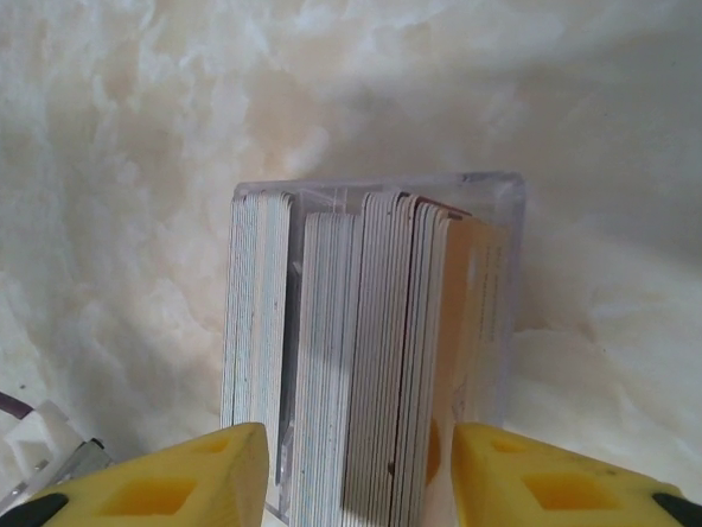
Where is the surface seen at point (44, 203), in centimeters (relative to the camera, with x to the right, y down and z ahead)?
(-21.8, -4.3, 33.2)

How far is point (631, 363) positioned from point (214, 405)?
0.612ft

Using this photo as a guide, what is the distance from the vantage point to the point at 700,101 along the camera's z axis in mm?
123

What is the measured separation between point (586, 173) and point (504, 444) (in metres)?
0.095

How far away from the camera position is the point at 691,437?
0.125 metres

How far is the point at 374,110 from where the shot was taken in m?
0.180

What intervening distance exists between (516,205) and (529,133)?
23mm

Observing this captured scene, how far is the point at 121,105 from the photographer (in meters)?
0.276

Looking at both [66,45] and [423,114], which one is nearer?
[423,114]

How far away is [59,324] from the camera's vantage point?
1.061ft

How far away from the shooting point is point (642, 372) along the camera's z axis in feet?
0.432

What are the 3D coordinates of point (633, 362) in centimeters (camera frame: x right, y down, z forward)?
(8.2, 2.9, 13.3)

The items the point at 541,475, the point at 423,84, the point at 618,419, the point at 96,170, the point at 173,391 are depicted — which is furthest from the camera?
the point at 96,170

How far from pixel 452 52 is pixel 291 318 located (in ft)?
0.357

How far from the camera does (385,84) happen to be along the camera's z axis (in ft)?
0.580

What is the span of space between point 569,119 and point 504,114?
2.0cm

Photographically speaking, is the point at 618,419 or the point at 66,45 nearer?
the point at 618,419

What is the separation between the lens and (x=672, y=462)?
12.8 centimetres

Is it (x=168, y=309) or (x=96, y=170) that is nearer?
(x=168, y=309)

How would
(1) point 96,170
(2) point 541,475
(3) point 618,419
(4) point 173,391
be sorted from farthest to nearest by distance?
(1) point 96,170
(4) point 173,391
(3) point 618,419
(2) point 541,475

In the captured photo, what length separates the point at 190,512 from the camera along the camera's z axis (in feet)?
0.197

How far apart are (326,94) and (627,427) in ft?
0.525

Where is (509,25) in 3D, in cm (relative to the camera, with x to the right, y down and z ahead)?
(5.2, -7.8, 15.1)
